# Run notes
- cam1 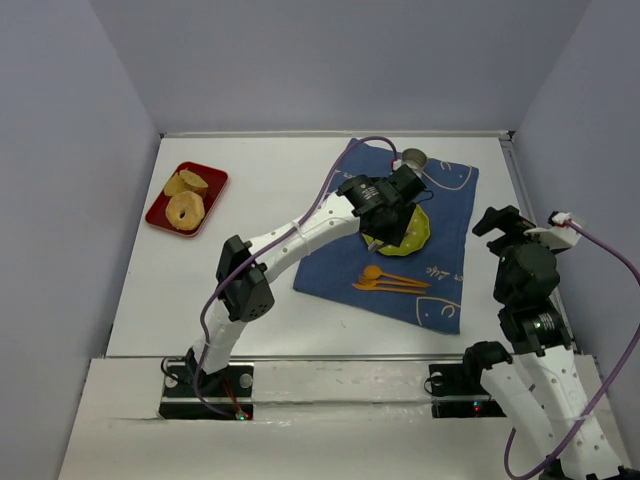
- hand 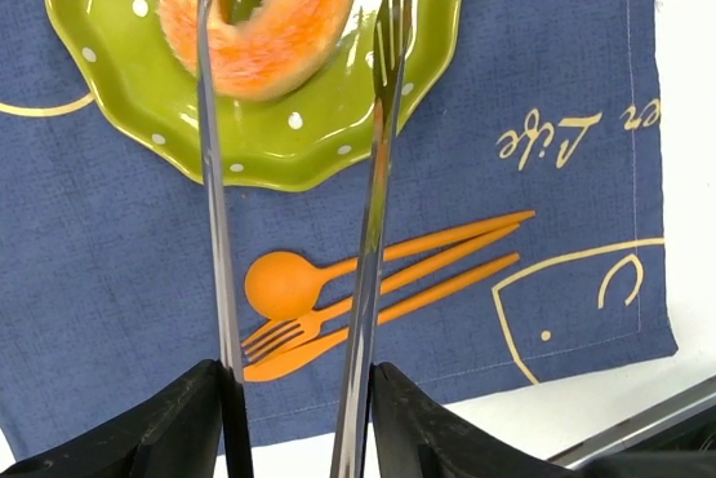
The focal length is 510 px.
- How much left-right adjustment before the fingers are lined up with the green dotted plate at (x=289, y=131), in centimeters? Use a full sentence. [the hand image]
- The left-right offset of the green dotted plate at (x=289, y=131) with respect to the end effector is 0.9 centimetres to the left.
